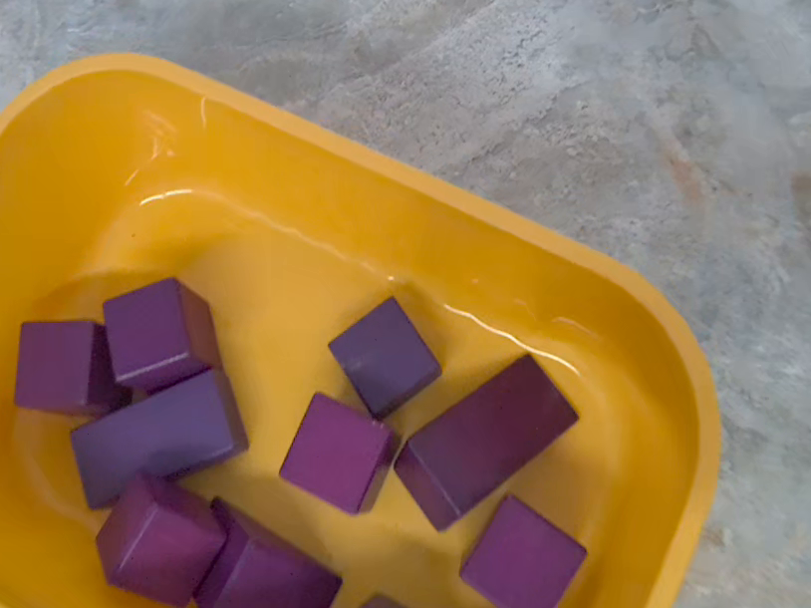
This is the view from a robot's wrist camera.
> How wide is the purple cube at <502, 424>, so I know how far to open the claw? Round it.
3 centimetres
> What's the distance to the purple cube at <502, 424> from the camera position?
(1) 12 centimetres
(2) 21 centimetres
2
> How big is the purple cube at <502, 424> along its longest side?
(1) 6 centimetres
(2) 12 centimetres
1
> distance from the purple cube at <502, 424> to the yellow bin at <137, 174>?
(1) 29 centimetres
(2) 16 centimetres
2
